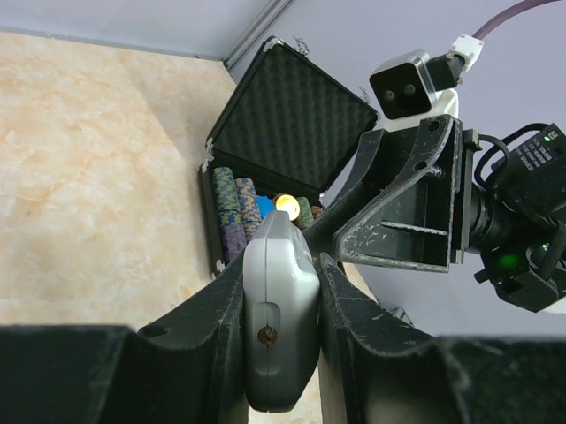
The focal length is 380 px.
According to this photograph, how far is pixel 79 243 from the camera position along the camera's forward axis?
436mm

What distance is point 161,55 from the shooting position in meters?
0.738

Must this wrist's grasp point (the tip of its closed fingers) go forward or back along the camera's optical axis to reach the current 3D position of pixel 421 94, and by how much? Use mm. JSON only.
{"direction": "forward", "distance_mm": 127}

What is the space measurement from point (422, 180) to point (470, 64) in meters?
0.101

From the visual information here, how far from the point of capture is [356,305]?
92 mm

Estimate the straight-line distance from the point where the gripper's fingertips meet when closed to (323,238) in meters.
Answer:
0.085

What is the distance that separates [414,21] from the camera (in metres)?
0.732

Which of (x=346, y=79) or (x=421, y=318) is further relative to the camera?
(x=421, y=318)

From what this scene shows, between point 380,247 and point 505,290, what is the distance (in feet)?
0.585

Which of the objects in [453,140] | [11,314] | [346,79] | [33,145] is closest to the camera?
[453,140]

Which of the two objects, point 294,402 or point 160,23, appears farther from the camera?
point 160,23

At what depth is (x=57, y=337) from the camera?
0.111 ft

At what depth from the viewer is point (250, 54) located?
0.927 m

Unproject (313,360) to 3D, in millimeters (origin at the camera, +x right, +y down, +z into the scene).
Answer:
(8, 40, 103)

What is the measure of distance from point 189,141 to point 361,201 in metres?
0.479

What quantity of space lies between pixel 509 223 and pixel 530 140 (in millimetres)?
70

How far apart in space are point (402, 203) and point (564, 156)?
0.132 metres

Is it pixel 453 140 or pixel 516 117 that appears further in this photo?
pixel 516 117

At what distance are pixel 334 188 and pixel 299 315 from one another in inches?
31.76

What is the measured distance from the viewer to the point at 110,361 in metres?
0.034

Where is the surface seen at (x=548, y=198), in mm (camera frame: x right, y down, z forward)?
(192, -10, 273)

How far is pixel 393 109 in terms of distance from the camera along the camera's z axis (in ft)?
0.976

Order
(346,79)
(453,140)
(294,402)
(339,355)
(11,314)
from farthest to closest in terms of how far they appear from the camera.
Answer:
(346,79), (11,314), (453,140), (294,402), (339,355)

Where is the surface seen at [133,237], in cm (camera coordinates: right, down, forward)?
(-19.3, 3.2, 49.0)

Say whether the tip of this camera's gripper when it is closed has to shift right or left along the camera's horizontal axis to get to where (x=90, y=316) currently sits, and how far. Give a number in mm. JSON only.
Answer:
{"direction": "left", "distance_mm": 205}

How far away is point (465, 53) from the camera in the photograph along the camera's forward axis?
0.876ft

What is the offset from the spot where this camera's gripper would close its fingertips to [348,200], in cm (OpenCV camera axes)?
(4.3, -2.7, 10.1)
